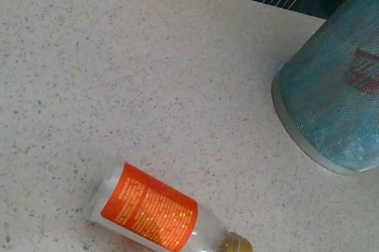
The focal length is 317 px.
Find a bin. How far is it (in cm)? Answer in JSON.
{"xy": [351, 103], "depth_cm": 38.4}
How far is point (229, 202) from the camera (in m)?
0.366
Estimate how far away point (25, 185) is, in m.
0.281
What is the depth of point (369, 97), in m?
0.367
